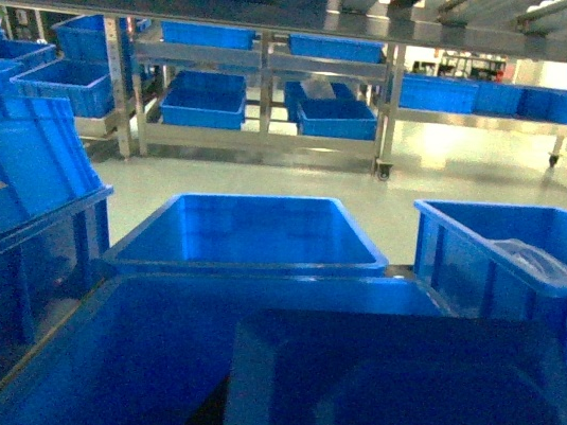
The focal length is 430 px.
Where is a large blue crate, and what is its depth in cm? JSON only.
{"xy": [202, 233], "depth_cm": 85.7}
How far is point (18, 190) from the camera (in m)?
0.549
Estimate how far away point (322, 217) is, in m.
0.874
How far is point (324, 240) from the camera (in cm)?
88.8
